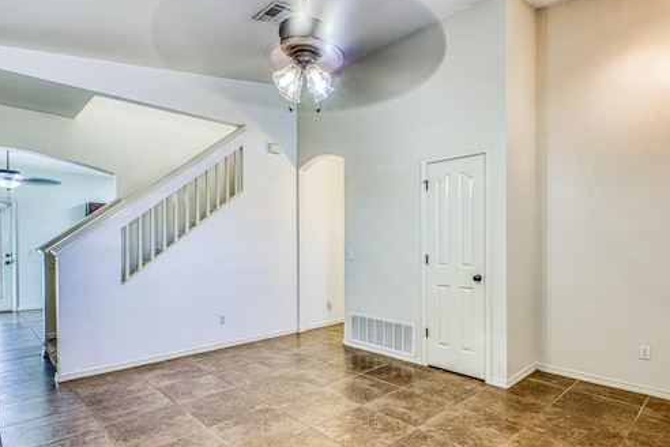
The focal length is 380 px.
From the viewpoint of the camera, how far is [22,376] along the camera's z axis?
3801 millimetres

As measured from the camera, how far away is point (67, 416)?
114 inches

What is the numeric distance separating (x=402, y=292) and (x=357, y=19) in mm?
2738

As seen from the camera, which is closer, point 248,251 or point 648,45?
point 648,45

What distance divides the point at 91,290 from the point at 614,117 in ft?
16.8

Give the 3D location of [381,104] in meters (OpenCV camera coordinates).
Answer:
(0.54, -1.33, 4.40)

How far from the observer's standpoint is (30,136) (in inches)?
193

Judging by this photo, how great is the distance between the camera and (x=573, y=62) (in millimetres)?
3553

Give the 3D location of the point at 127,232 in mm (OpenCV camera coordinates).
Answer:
(-2198, 106, 4120)

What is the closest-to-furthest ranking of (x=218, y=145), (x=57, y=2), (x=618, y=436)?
(x=618, y=436)
(x=57, y=2)
(x=218, y=145)

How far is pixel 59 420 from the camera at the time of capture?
9.27 ft

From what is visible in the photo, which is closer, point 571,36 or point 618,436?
point 618,436

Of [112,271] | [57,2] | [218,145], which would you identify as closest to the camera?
[57,2]

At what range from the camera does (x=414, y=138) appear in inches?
160

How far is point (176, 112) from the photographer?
4653 millimetres

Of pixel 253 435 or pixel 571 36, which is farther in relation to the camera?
pixel 571 36

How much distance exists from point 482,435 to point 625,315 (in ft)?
5.86

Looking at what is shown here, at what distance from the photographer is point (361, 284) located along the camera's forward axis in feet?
14.9

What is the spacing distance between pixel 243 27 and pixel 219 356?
3436 mm

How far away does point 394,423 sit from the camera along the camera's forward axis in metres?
2.65

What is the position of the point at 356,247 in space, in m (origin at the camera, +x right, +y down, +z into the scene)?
(0.26, 0.30, 4.65)

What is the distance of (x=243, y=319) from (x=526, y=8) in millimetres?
4543

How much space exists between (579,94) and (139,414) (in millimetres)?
4618
